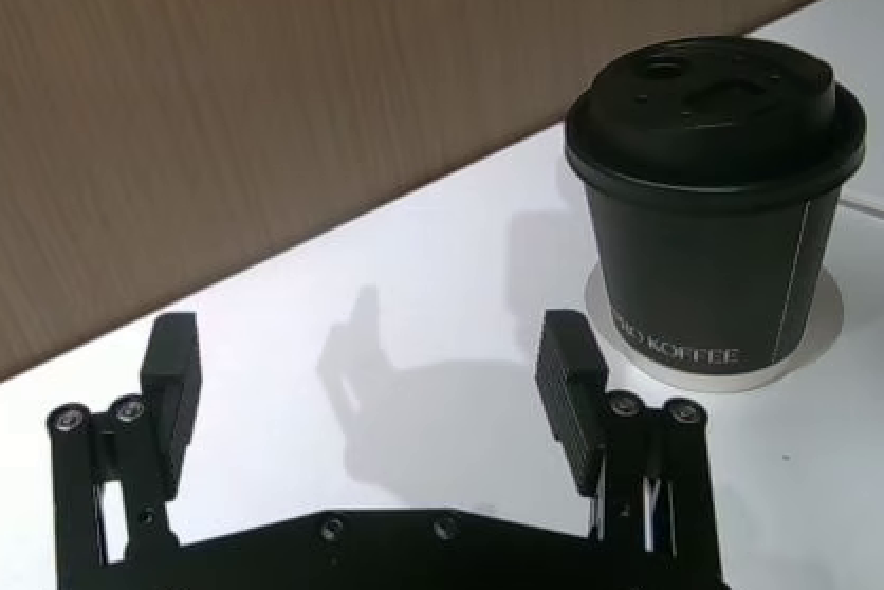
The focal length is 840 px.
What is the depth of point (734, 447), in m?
0.273
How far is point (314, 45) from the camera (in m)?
0.395
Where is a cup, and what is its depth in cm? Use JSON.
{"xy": [713, 210], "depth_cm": 22.1}
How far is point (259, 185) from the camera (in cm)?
41.1
